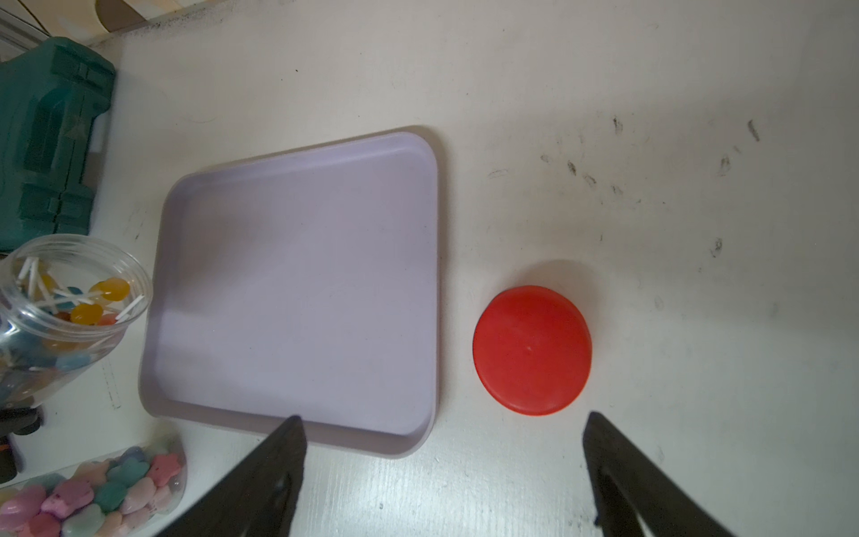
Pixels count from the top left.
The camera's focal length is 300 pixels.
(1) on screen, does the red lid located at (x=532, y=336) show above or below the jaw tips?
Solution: In the 2D image, the red lid located at (x=532, y=336) is above the jaw tips.
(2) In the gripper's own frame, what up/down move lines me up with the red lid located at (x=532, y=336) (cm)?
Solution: The TCP, moving up or down in the gripper frame to center on the red lid located at (x=532, y=336), needs to go 2.3 cm down.
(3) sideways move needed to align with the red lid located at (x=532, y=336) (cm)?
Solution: Looks like 5.3 cm to the right.
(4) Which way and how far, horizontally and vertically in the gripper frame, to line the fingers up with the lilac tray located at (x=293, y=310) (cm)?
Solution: The gripper should go 12.4 cm to the left and 6.1 cm down.
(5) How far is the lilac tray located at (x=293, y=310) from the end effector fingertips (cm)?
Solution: Estimated at 20.4 cm.
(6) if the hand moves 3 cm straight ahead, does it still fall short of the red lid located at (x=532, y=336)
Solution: yep
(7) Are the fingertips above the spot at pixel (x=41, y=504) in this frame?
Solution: Yep.
